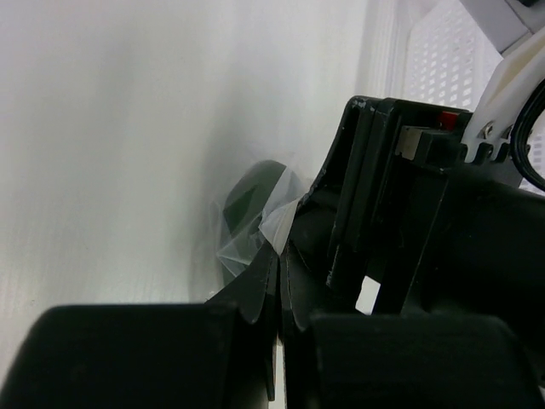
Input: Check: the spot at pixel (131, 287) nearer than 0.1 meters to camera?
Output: no
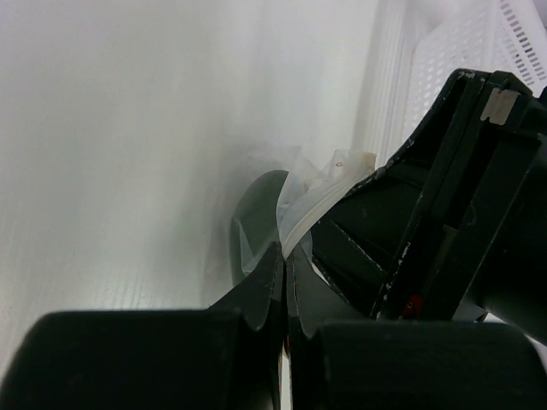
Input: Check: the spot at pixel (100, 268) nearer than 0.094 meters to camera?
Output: no
